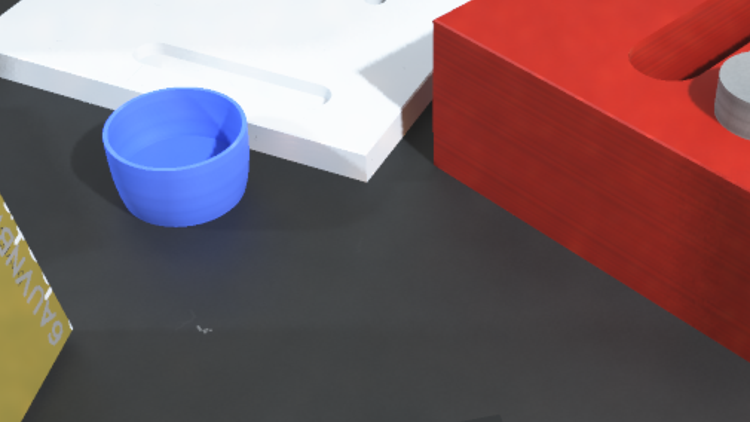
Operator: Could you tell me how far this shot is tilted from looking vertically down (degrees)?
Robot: 50°
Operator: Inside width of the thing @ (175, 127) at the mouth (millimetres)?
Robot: 36 mm
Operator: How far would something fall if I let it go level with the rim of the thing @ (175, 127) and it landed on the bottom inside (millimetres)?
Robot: 16 mm
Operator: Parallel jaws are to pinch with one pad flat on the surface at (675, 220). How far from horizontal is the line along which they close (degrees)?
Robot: 0°
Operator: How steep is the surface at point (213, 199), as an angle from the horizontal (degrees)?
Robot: 83°
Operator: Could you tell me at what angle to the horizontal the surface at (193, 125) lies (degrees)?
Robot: 84°
